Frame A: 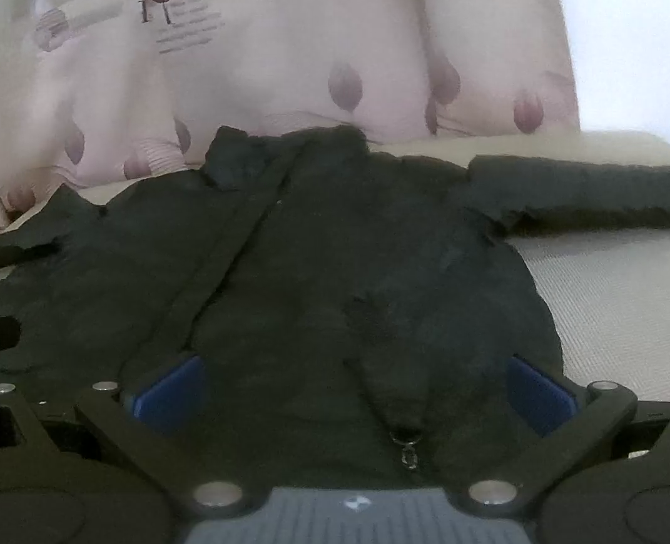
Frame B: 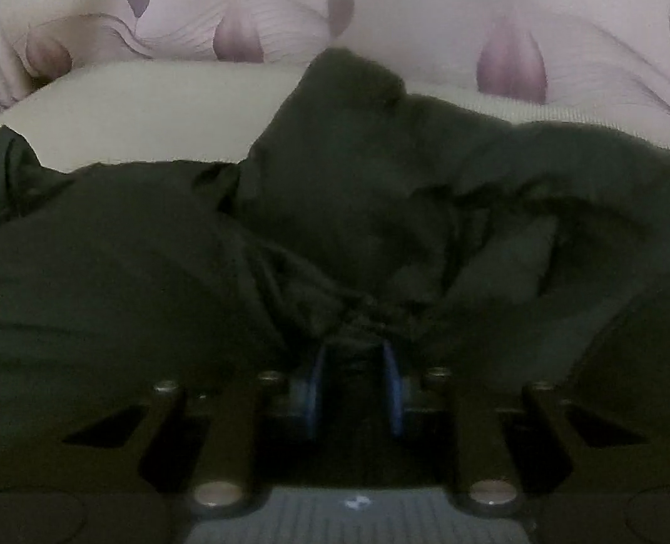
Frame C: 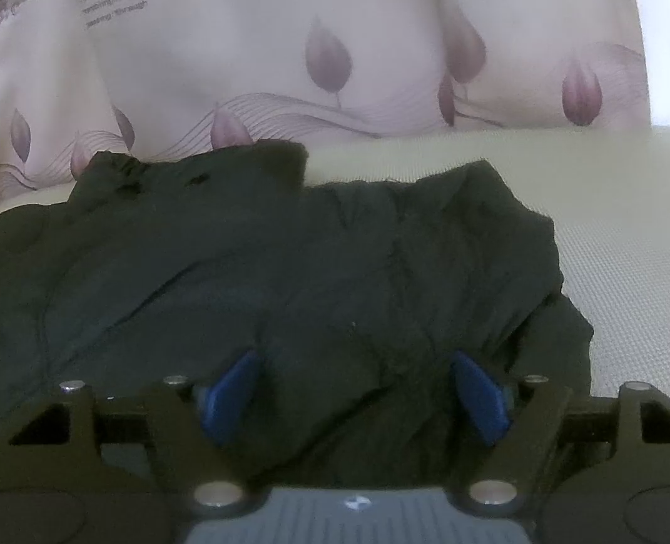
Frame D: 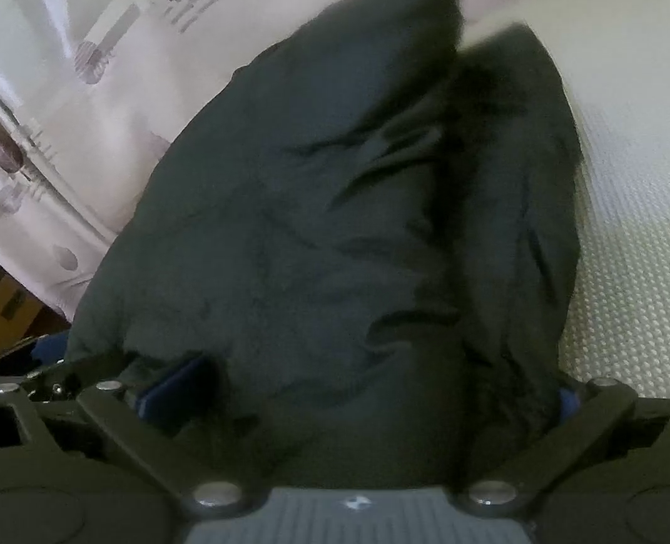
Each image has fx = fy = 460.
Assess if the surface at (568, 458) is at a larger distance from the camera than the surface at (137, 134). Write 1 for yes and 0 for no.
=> 0
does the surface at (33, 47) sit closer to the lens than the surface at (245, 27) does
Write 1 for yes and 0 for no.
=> 0
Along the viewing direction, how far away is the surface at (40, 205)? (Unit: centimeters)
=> 84.6 cm
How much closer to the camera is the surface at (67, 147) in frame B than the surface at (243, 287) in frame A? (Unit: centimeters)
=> 8.9 cm
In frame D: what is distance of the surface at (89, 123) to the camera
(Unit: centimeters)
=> 74.8 cm
